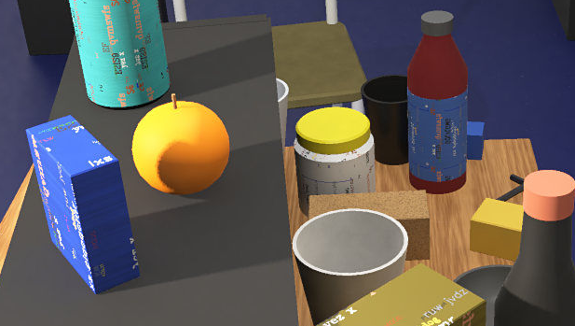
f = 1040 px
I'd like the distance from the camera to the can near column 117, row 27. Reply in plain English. It's roughly 78.6 cm from the lens.
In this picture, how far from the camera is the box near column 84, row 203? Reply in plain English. That's 58.9 cm.
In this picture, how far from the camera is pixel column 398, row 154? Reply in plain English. Maybe 108.4 cm.
